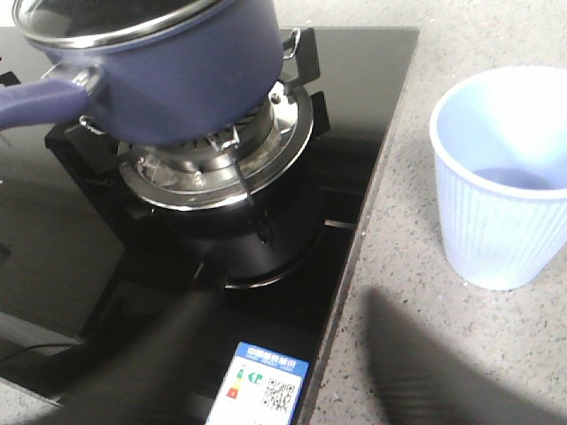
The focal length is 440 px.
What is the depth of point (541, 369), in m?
0.23
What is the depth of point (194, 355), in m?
0.28
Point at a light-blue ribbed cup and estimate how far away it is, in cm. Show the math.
Location: (499, 124)
Edges: (498, 69), (498, 289)
Size in the image = 289 - 69 = 220 px
True size ≈ 12.6 cm
Distance = focal length · true size / size in the image = 440 · 12.6 / 220 = 25.2 cm
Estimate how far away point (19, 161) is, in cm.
44.2
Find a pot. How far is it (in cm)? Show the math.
Location: (164, 73)
Edges: (47, 72), (279, 72)
Size in the image = 279 - 47 = 232 px
True size ≈ 14.8 cm
Distance = focal length · true size / size in the image = 440 · 14.8 / 232 = 28.1 cm
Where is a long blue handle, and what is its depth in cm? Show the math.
Location: (48, 101)
Edges: (40, 81), (45, 122)
Size in the image = √((45 - 40)² + (122 - 81)²) = 41 px
True size ≈ 2.4 cm
Distance = focal length · true size / size in the image = 440 · 2.4 / 41 = 25.8 cm
